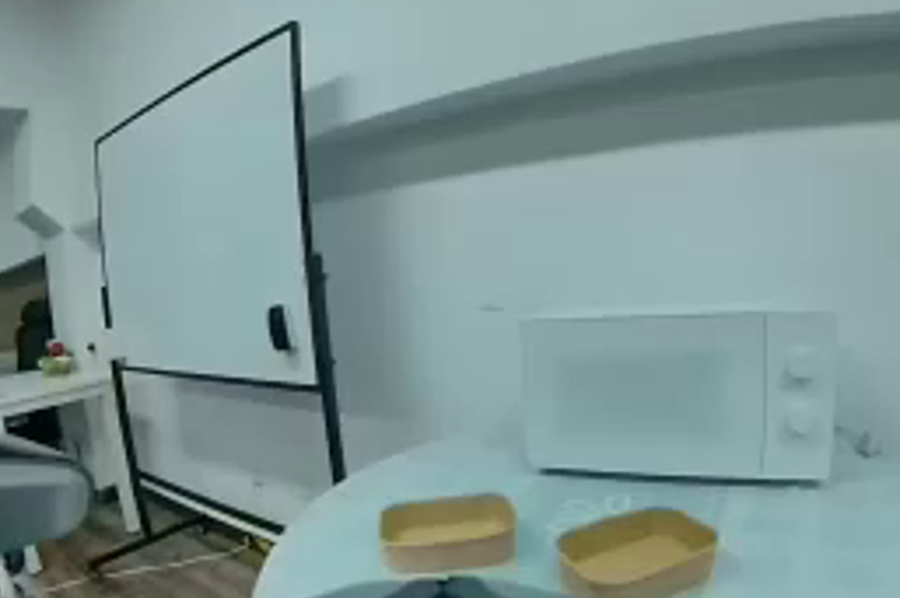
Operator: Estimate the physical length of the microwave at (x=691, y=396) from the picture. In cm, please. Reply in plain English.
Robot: Lengthwise, the microwave at (x=691, y=396) comes in at around 44.1 centimeters.
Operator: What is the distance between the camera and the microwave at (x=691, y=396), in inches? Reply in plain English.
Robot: The camera is separated from the microwave at (x=691, y=396) by 28.0 inches.
